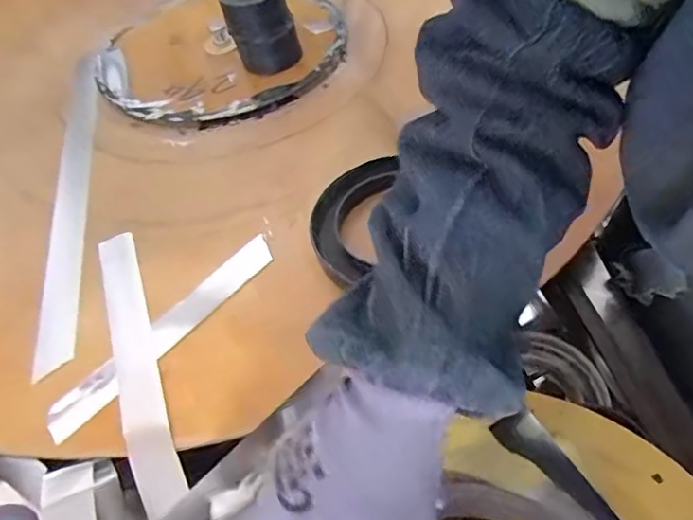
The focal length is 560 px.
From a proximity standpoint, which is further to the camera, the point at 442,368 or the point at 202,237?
the point at 202,237

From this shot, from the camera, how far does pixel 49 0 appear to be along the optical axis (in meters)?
0.819

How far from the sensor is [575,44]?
0.238 m

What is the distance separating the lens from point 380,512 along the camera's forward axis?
0.248 meters

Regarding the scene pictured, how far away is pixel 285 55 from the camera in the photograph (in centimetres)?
60.1

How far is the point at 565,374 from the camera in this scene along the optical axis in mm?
418

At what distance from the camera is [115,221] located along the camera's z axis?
0.508 m

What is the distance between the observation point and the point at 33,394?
0.424m

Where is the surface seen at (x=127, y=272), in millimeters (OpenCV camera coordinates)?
(-175, 9, 473)

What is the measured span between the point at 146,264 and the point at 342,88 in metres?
0.273

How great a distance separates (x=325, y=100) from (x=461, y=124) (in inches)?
13.89

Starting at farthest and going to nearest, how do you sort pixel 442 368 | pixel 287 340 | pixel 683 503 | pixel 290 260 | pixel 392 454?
pixel 290 260, pixel 287 340, pixel 683 503, pixel 392 454, pixel 442 368

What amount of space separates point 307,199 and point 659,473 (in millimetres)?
330

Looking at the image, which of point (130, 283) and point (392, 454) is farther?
point (130, 283)

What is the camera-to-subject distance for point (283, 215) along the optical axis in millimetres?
487

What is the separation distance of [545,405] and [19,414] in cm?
35.9

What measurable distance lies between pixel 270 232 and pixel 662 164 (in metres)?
0.313

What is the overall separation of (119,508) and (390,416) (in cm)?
27.1

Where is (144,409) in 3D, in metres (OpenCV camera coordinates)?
(-0.138, 0.103, 0.406)

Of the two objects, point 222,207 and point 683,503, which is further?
point 222,207

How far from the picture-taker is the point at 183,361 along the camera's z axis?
0.417 metres

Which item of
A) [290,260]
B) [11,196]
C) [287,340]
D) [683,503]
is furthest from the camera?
[11,196]

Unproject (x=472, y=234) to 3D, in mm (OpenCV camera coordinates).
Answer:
(59, -12, 256)
